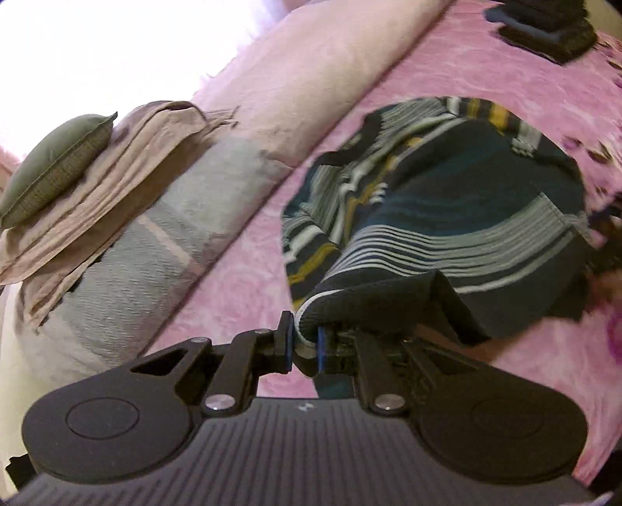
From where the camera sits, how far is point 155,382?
0.209 feet

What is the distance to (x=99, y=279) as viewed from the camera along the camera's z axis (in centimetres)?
50.8

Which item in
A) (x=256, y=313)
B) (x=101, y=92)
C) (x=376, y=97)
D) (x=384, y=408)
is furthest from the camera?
(x=101, y=92)

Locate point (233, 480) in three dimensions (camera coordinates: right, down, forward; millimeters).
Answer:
(-13, 40, 38)

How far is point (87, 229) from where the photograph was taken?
48.3 centimetres

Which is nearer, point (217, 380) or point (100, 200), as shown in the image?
point (217, 380)

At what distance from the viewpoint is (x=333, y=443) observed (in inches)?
1.92

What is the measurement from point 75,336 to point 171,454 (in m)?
0.625

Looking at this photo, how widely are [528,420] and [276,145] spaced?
0.607 meters

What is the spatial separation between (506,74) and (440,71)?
0.573 ft

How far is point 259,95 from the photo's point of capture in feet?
2.099

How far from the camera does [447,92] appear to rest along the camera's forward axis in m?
0.520

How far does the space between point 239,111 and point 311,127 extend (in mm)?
194

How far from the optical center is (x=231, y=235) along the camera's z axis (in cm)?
57.9

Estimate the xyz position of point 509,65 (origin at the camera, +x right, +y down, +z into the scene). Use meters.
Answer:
(0.499, -0.465, 0.469)

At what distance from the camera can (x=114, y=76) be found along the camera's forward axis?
1.106 meters
